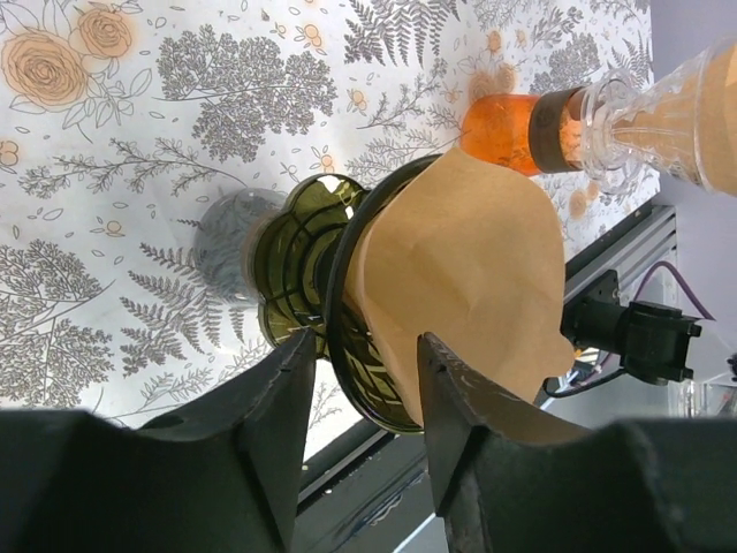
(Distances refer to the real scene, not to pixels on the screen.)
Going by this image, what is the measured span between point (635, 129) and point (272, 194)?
271 millimetres

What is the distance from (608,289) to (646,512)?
681mm

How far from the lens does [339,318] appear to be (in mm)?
154

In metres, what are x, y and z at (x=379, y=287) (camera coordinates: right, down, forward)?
(0.003, 0.002, 0.160)

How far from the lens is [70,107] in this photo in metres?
0.261

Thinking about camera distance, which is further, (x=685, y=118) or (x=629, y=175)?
(x=629, y=175)

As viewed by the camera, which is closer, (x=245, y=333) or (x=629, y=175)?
(x=245, y=333)

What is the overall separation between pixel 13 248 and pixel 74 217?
36 millimetres

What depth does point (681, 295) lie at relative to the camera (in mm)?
805

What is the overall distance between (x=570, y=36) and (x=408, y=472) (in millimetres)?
530

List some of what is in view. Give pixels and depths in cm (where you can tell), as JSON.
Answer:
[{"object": "dark green dripper", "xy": [305, 272]}, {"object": "brown paper coffee filter", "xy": [461, 265], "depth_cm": 16.8}]

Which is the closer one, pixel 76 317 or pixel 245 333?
pixel 76 317

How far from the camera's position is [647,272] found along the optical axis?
72.7cm

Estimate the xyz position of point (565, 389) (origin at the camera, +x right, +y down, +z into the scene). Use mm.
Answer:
(275, 154, 628)

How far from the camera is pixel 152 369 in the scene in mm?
308

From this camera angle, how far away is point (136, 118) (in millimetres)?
281

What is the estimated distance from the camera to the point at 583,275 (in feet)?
1.990

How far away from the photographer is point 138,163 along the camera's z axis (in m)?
0.286
